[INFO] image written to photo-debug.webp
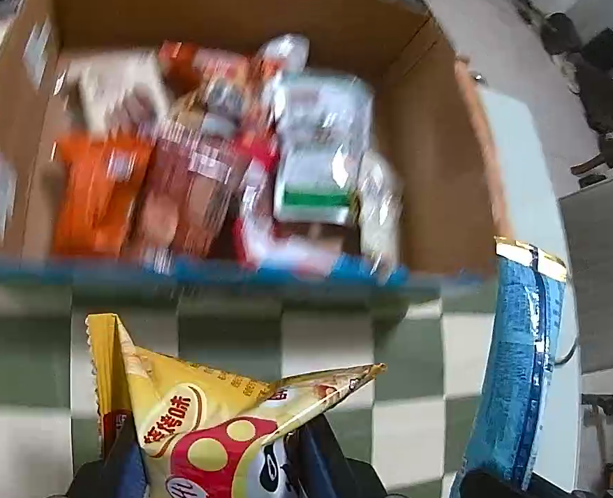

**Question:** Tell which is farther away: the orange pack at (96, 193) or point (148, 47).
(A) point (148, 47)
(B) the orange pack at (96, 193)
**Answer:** A

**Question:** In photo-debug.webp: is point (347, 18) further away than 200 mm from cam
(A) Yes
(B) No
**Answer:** A

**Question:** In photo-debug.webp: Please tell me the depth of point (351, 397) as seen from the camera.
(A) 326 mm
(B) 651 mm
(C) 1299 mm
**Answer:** A

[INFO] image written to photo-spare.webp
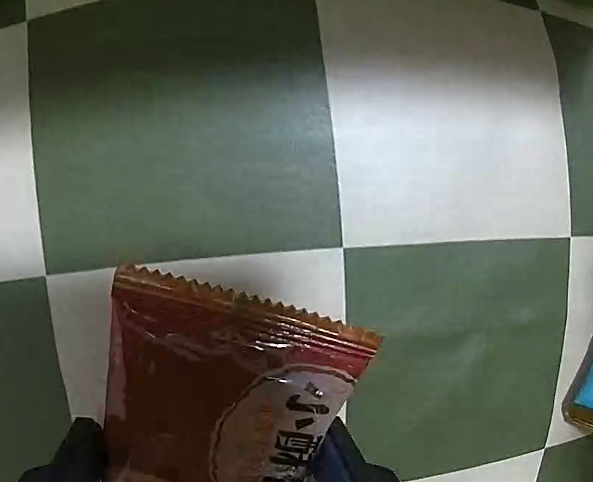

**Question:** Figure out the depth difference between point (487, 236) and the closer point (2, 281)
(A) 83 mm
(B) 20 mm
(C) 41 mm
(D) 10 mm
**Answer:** B

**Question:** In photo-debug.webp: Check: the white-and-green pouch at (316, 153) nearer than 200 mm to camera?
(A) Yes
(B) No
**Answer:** B

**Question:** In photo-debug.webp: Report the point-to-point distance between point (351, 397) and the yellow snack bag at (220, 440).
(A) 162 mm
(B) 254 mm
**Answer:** B

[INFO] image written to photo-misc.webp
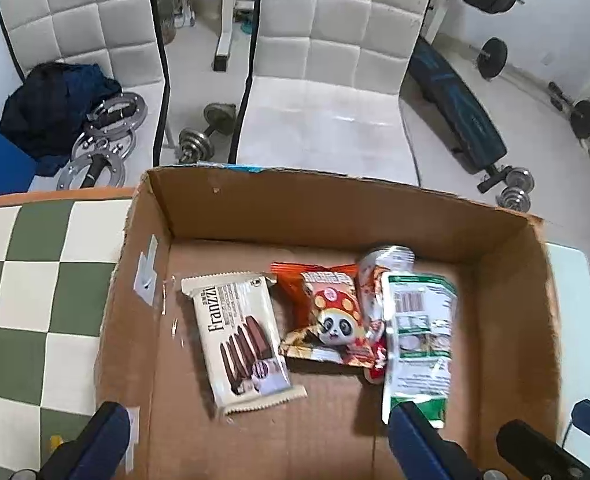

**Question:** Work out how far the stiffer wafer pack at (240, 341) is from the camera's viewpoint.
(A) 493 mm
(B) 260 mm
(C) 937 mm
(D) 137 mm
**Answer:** B

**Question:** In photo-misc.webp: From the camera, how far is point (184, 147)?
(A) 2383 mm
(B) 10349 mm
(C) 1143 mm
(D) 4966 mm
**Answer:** C

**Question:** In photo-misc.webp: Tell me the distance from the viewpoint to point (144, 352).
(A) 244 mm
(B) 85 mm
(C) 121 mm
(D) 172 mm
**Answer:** A

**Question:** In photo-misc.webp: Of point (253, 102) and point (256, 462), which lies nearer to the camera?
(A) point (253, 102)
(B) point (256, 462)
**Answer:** B

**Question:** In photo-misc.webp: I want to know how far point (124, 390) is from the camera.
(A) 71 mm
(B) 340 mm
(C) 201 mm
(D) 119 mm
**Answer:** C

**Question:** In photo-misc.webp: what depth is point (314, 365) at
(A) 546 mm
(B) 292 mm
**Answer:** B

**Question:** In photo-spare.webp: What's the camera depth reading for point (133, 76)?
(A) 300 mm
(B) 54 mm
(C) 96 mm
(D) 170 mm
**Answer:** C

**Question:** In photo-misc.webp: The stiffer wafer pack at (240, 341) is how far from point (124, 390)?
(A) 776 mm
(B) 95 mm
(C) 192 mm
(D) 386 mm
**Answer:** B

